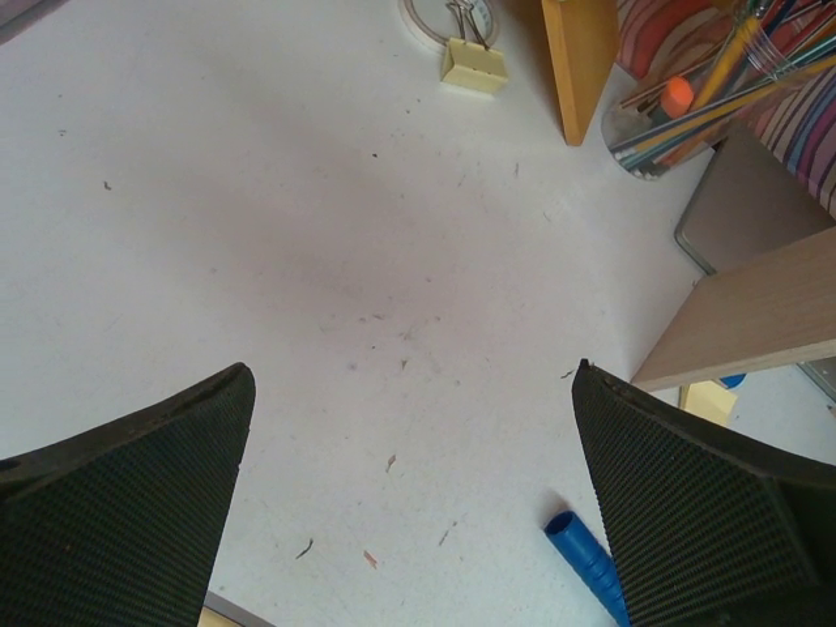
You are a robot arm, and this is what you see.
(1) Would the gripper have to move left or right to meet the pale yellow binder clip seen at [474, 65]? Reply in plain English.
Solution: To center on the pale yellow binder clip seen at [474, 65], the arm must translate right.
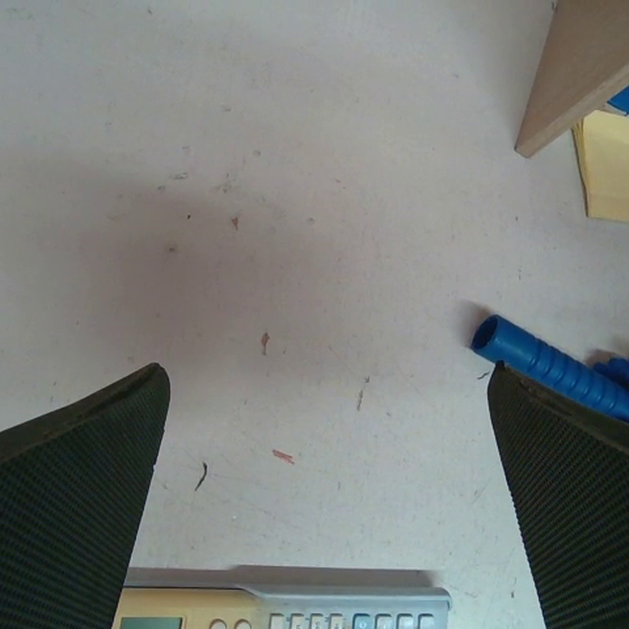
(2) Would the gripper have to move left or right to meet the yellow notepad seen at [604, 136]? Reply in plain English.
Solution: To center on the yellow notepad seen at [604, 136], the arm must translate right.
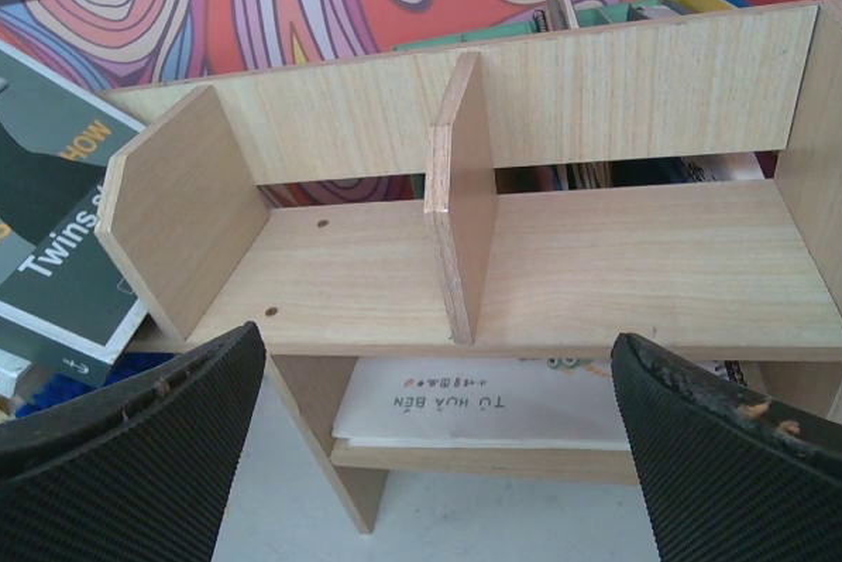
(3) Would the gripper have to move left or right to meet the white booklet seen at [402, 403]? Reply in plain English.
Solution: To center on the white booklet seen at [402, 403], the arm must translate left.
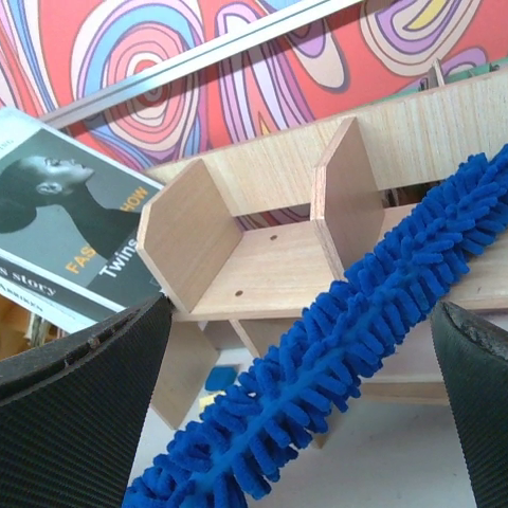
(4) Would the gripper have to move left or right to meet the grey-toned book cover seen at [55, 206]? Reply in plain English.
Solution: To center on the grey-toned book cover seen at [55, 206], the arm must translate left.
